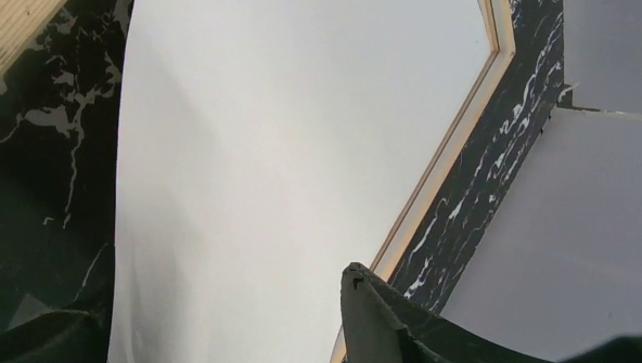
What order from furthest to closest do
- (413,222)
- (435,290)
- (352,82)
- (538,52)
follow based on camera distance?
1. (538,52)
2. (435,290)
3. (413,222)
4. (352,82)

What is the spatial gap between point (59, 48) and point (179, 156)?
64 millimetres

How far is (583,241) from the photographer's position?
2.134 feet

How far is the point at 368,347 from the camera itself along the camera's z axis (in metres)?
0.105

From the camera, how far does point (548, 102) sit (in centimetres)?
68.2

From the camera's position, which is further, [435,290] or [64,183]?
[435,290]

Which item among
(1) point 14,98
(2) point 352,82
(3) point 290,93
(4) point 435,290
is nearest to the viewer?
(1) point 14,98

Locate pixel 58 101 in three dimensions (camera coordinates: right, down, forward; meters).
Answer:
(-0.106, -0.033, 0.182)

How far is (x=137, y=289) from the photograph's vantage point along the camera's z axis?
0.111 m

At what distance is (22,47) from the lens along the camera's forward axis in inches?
6.12

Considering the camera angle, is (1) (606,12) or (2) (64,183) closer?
(2) (64,183)

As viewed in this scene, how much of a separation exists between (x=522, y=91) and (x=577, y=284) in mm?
254

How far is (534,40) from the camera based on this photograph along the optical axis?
57.9 cm

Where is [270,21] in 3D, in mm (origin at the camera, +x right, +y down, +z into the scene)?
(-27, -82, 246)

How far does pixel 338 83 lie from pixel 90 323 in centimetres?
24.1

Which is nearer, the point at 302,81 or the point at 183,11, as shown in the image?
the point at 183,11

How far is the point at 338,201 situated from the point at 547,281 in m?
0.429

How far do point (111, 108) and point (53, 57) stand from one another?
0.102ft

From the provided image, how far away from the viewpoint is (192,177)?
0.216 metres

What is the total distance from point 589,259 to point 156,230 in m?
0.612

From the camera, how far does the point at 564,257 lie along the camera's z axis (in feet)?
2.120

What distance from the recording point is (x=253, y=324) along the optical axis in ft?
0.893

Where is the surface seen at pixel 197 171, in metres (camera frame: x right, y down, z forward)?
(-0.059, -0.005, 0.220)
